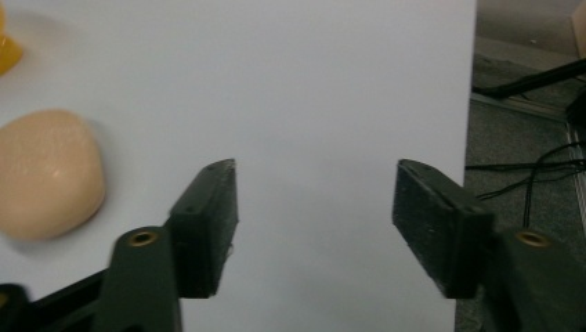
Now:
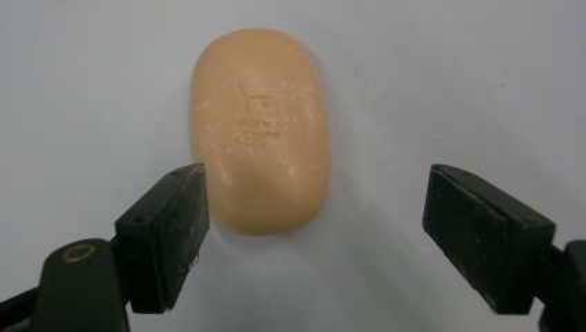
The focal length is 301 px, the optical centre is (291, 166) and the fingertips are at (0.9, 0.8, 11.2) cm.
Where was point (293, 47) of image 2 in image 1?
[74, 119]
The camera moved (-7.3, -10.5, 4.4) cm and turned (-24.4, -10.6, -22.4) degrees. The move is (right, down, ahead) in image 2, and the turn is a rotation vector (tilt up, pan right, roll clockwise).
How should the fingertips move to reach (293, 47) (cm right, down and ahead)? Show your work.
Same point in image 1: (74, 119)
Lens distortion: small
Without the rotation = (74, 119) rotated by (24.4, 10.6, 22.4) degrees = (173, -99)
Disparity in y = -99 - 47 = -146 px
Pixels from centre = -99 - 166 = -265 px
Depth = (focal length · move down - pixels from centre · move ahead) / disparity = (301 · (-10.5) - (-265) · 4.4) / (-146) = (-3160.5 - (-1166)) / (-146) = -1994.5 / (-146) = 13.7 cm
Right of the camera = (x - centre x) · depth / focal length = (293 - 291) · 13.7 / 301 = 0.1 cm
Down from the camera = (y - centre y) · depth / focal length = (47 - 166) · 13.7 / 301 = -5.4 cm
Offset = (right, down, depth) - fingertips = (0.1, -5.4, 13.7) - (0.9, 0.8, 11.2) = (-0.8, -6.2, 2.5) cm
If I closed now, would that point be between the fingertips? no
